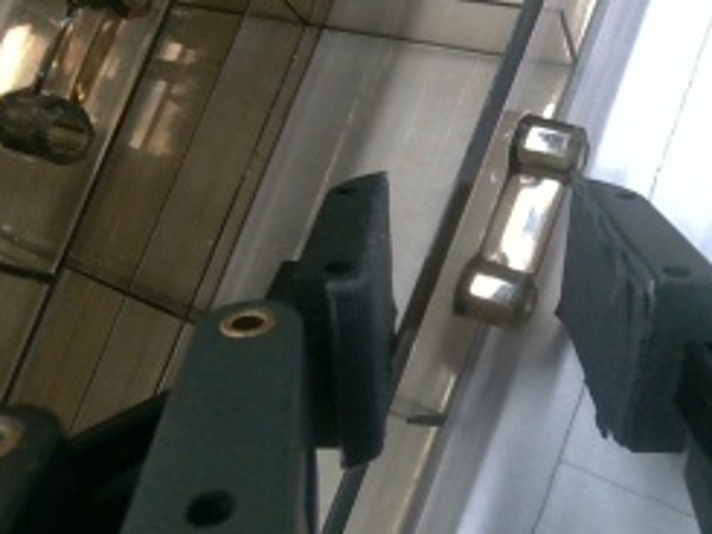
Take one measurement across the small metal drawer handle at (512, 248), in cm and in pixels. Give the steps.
Actual span ≈ 3.1 cm
Edge pixels: (487, 320), (558, 123)
Span in the image = √((558 − 487)² + (320 − 123)²) = 209 px
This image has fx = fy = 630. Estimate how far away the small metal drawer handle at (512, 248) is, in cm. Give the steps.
Depth = focal length × actual span ÷ span in the image = 630 × 3.1 ÷ 209 = 9.3 cm
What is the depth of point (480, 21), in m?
0.133
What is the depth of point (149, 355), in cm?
13.1
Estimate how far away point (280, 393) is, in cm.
6.1
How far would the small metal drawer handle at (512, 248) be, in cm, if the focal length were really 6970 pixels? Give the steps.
Depth = focal length × actual span ÷ span in the image = 6970 × 3.1 ÷ 209 = 103.4 cm
